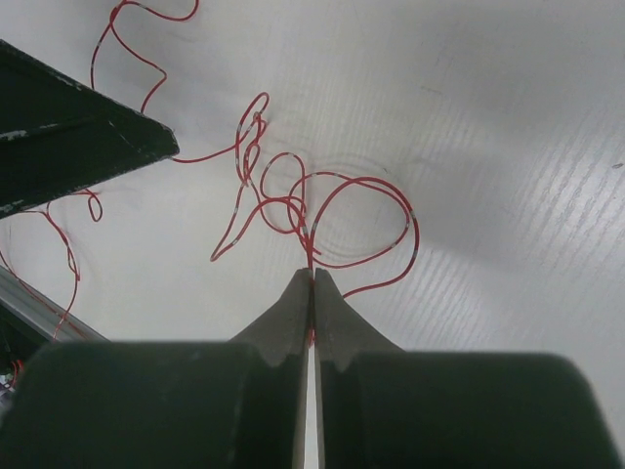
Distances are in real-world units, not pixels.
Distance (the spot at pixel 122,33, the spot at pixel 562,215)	28.6cm.
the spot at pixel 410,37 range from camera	18.1cm.
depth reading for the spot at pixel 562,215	17.1cm.
